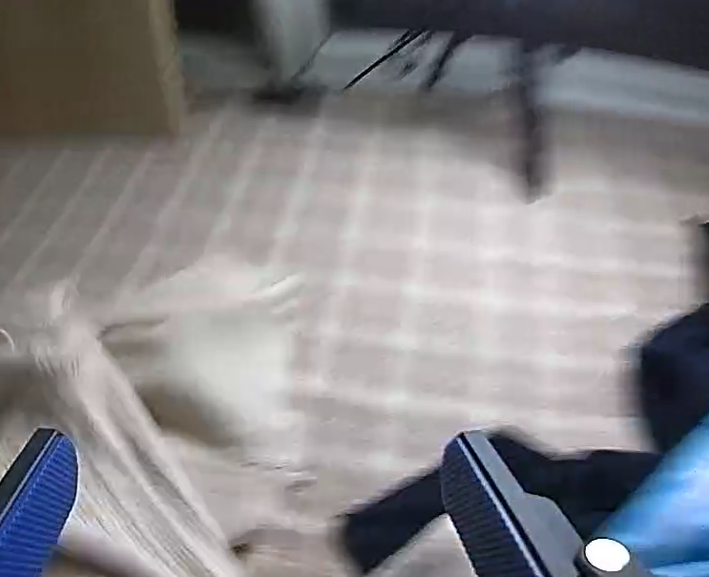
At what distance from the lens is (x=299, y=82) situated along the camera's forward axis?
1.828 ft

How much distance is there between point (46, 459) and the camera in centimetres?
9.5

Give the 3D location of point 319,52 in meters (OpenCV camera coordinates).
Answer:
(-0.031, -0.242, 0.570)

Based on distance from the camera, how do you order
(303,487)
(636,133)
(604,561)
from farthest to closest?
(636,133) > (303,487) > (604,561)

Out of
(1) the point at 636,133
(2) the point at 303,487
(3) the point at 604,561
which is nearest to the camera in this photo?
(3) the point at 604,561

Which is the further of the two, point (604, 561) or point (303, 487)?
point (303, 487)

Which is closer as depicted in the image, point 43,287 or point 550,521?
point 550,521

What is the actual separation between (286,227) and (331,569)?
0.246m

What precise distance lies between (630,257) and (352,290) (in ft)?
0.673

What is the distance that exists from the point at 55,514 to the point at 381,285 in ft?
1.003

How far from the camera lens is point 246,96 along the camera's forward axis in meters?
0.556

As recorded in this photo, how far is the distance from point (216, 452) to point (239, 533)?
5.0 centimetres

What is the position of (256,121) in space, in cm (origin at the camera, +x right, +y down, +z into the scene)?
(-8.9, -15.5, 52.5)

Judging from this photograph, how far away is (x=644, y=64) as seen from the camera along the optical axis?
0.508 metres

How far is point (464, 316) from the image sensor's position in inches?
14.50

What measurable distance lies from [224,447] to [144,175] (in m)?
0.275

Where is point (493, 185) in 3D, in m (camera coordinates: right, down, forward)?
(0.111, -0.079, 0.448)

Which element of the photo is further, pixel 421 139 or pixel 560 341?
pixel 421 139

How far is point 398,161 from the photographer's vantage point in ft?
1.552

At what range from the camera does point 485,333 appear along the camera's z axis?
1.175 ft

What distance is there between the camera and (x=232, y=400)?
336 mm

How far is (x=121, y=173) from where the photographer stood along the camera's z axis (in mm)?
486

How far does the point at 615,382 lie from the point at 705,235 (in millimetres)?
172
